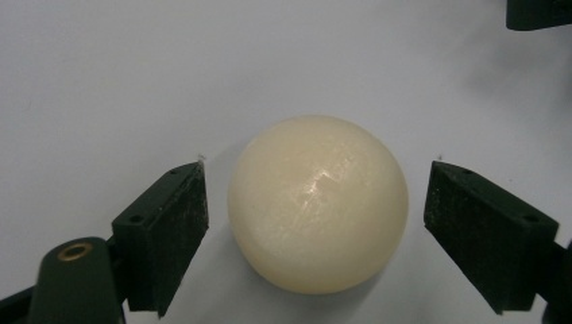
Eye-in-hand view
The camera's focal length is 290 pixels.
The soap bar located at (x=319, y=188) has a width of 6.3 centimetres.
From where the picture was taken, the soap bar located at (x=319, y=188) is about 9.7 centimetres away.
